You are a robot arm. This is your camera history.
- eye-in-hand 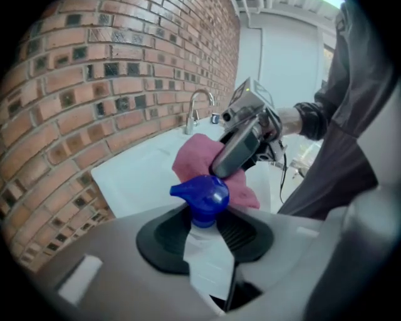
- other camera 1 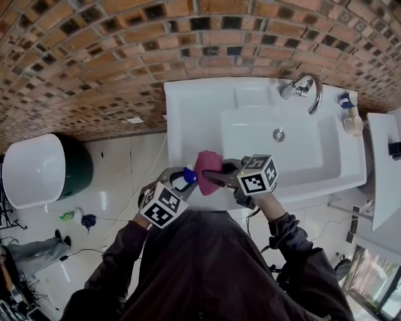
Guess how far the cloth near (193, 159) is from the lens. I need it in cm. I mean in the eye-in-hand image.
11.7 cm
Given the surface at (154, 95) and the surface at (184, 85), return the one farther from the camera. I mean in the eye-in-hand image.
the surface at (184, 85)
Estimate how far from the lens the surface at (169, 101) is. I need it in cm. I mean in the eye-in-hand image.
42.0 cm
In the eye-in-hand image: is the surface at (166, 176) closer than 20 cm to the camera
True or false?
false
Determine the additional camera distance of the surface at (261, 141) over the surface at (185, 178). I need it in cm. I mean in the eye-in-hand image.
3.2 cm
